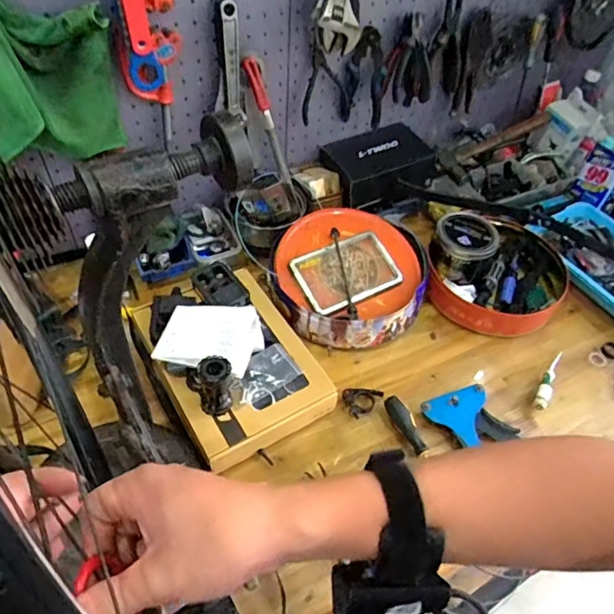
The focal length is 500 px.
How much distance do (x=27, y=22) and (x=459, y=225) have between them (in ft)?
2.572

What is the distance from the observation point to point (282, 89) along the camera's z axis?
0.949 meters

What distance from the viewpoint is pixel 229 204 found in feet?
3.393

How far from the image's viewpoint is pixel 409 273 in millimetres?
966

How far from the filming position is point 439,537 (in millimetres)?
271

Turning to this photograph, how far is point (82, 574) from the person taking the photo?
0.277m

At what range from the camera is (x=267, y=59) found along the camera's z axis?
88.8 cm

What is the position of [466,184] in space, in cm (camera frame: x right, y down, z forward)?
(37.2, -28.4, 115.6)

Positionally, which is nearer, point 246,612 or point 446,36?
point 246,612

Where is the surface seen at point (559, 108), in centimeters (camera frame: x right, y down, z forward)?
(62.1, -48.9, 122.5)

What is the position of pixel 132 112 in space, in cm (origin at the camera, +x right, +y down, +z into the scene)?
(-29.8, -33.2, 86.1)

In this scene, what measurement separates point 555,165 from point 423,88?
42.5cm

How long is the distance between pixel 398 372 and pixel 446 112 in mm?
633

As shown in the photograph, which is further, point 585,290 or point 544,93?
point 544,93

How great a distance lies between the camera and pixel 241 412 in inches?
29.52

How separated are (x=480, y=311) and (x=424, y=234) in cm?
30.0

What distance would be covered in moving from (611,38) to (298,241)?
33.36 inches

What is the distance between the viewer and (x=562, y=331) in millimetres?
1010

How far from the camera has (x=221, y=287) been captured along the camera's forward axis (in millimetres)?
884

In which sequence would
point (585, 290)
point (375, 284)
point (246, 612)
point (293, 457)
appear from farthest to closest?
1. point (585, 290)
2. point (375, 284)
3. point (293, 457)
4. point (246, 612)

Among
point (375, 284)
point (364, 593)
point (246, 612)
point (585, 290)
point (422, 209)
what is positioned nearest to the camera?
point (364, 593)

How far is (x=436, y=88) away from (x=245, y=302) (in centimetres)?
63.9
